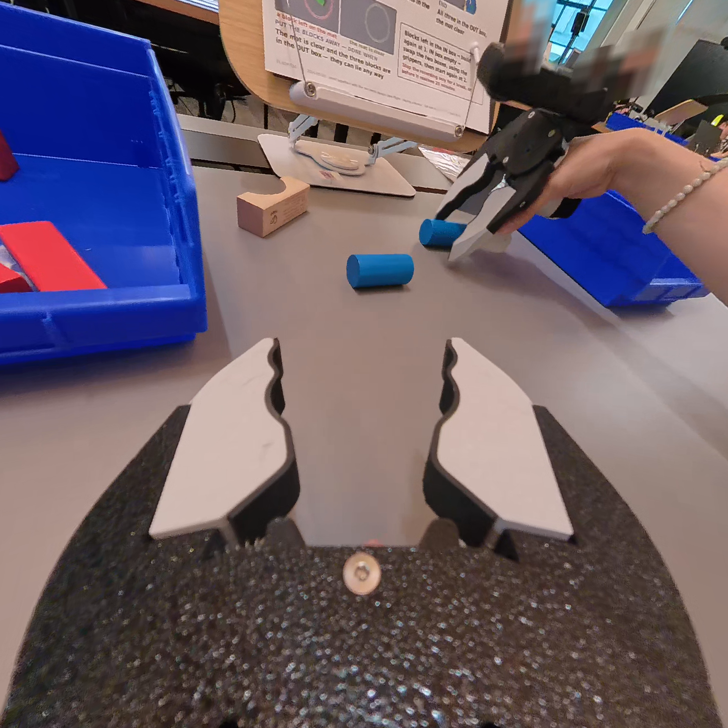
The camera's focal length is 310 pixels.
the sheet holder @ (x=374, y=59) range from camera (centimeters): 32.7
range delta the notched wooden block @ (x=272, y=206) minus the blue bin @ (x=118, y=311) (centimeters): 14.7
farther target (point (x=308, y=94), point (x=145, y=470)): point (x=308, y=94)
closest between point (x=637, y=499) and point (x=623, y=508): point (x=623, y=508)
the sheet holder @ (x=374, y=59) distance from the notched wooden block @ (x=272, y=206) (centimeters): 20.3
